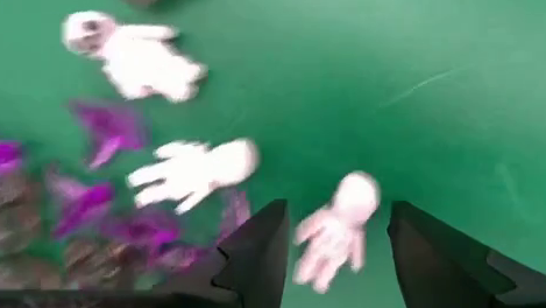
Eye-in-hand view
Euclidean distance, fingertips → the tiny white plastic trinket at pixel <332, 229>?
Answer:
~0.2 in
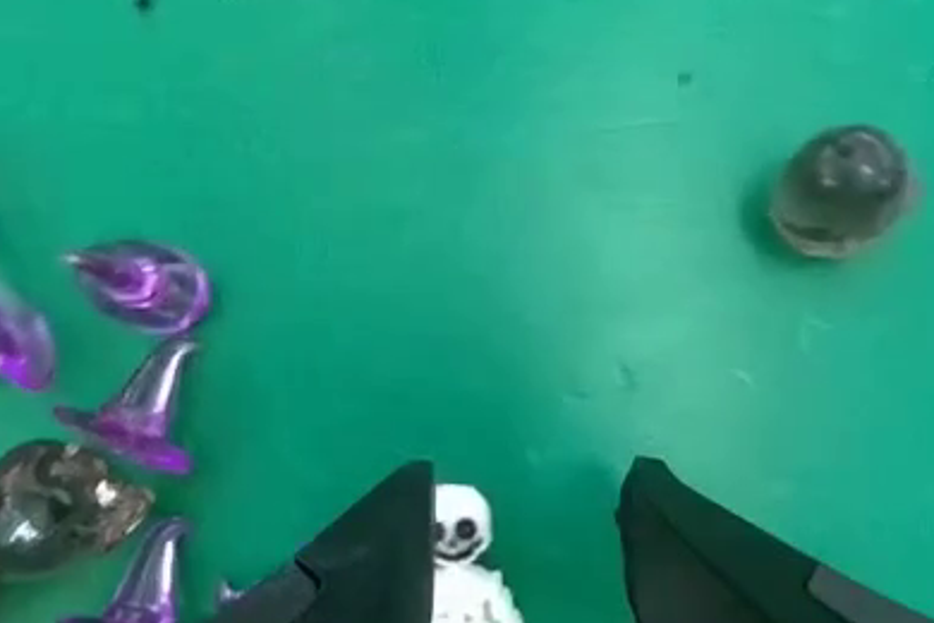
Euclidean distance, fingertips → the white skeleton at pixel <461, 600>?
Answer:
~0.9 in
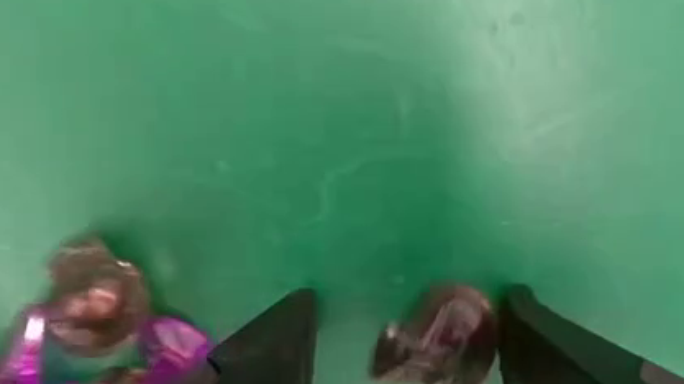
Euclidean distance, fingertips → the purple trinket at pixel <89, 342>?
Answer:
~2.6 in
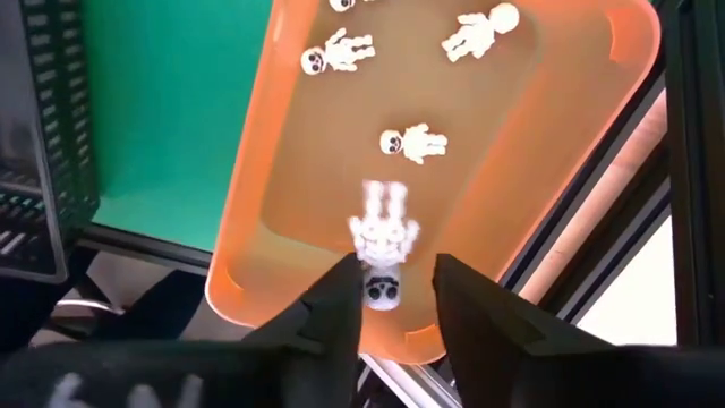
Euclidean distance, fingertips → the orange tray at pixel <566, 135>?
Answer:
~4.0 in
